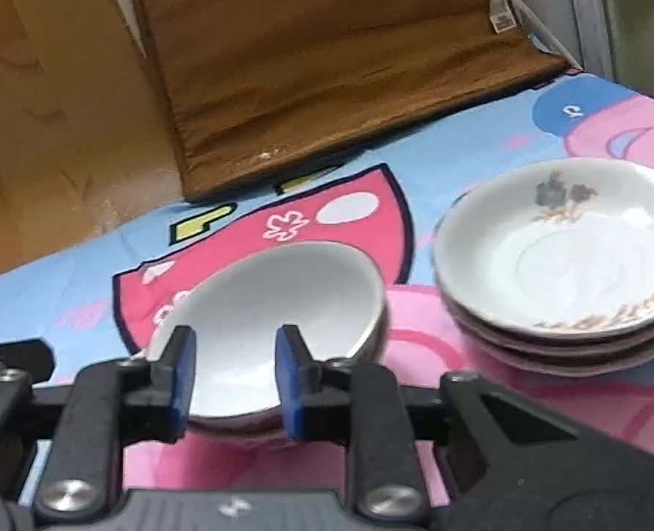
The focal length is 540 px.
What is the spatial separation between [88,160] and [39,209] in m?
0.071

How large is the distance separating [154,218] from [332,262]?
301mm

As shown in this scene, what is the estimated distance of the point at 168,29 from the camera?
1.452ft

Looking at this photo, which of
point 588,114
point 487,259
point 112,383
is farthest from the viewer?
point 588,114

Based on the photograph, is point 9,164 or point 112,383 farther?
point 9,164

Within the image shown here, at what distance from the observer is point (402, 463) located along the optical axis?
0.070 metres

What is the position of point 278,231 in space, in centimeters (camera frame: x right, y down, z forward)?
(-3.1, -2.2, 35.3)

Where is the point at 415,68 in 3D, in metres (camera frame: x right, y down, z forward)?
(0.090, -0.186, 0.504)

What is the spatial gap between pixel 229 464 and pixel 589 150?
27.2 centimetres

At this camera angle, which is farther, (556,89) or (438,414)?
(556,89)

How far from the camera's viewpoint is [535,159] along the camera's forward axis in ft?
1.075

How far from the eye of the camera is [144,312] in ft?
1.026

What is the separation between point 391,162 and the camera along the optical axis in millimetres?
385

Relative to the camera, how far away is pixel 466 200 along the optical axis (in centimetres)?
24.1

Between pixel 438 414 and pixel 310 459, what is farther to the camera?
pixel 310 459

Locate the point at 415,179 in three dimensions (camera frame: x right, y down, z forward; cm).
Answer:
(5.8, -5.5, 35.4)

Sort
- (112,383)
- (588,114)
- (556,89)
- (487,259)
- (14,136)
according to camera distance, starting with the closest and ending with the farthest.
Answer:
1. (112,383)
2. (487,259)
3. (588,114)
4. (556,89)
5. (14,136)

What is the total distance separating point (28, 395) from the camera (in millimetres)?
82

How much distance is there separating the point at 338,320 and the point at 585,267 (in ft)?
0.352

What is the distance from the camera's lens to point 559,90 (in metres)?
0.393

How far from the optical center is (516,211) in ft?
0.797

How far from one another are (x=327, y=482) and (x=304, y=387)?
0.317ft

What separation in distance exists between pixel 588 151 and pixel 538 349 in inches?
7.86
